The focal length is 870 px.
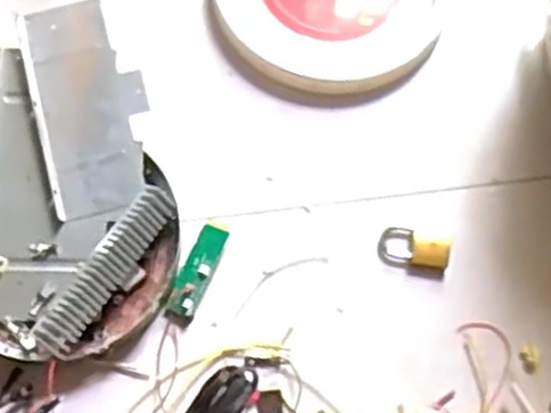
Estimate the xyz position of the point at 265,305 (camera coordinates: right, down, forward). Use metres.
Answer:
(-0.008, 0.081, 0.722)

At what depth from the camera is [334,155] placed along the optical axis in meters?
0.772

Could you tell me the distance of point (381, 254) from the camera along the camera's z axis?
73.7 cm

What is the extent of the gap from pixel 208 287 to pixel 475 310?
8.73 inches

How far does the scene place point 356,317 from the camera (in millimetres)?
721

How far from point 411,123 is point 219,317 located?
0.806 ft

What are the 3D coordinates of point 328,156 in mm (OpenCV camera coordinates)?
(47, -44, 772)

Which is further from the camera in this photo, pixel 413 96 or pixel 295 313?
pixel 413 96

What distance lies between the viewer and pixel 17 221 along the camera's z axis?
28.62 inches

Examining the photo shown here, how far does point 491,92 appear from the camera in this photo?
0.793m

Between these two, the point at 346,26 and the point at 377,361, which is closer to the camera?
the point at 377,361

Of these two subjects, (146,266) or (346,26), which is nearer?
(146,266)

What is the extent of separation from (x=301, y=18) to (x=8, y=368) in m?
0.397

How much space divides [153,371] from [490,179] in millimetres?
331

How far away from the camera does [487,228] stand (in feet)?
2.453

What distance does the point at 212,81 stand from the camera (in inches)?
30.23

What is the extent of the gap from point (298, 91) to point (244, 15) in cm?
8.8

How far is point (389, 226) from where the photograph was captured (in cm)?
74.5

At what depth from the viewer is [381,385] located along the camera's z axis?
70.9cm

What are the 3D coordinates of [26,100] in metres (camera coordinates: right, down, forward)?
(-0.213, -0.091, 0.744)

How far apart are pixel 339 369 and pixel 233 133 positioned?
0.221 m
